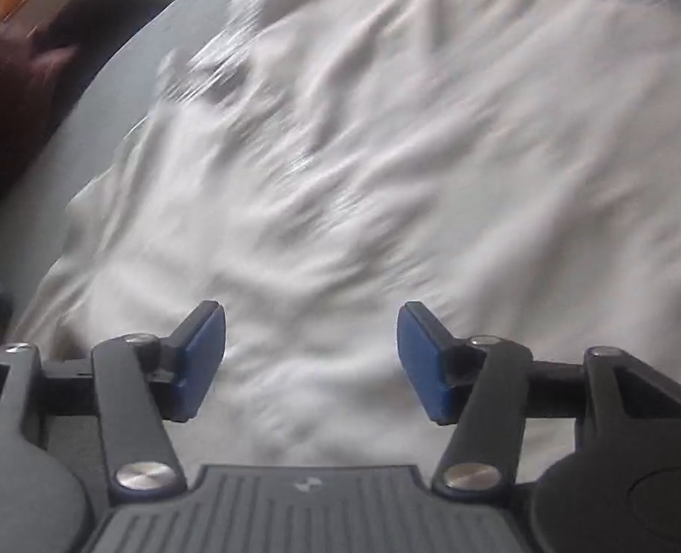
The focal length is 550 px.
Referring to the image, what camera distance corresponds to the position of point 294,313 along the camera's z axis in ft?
0.99

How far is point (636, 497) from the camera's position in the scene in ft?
0.18

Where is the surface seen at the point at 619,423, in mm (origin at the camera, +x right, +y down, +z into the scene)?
(39, 22, 70)

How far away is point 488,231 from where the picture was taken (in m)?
0.26

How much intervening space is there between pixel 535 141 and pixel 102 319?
33.5 cm

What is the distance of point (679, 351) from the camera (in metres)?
0.18

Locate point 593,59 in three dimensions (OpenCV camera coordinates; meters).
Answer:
(0.142, -0.115, 0.267)

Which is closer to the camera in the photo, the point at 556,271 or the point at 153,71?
the point at 556,271

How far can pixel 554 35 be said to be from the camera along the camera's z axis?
293mm

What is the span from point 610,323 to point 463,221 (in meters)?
0.10

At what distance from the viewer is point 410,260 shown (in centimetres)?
27.7

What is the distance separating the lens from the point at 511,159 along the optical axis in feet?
0.89

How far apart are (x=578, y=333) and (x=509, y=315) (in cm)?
3.3

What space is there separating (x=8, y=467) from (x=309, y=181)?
307mm

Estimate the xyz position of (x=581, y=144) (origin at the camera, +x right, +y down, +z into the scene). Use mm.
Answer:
(119, -61, 248)

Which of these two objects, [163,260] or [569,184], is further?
[163,260]

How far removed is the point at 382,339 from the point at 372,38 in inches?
9.73

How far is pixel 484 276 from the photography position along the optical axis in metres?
0.25

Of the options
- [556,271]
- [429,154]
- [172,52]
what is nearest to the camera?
[556,271]

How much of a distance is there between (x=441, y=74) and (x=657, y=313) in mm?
211

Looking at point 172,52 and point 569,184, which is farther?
point 172,52

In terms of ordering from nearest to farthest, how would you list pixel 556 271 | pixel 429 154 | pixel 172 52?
pixel 556 271 < pixel 429 154 < pixel 172 52

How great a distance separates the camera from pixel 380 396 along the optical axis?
0.25 m
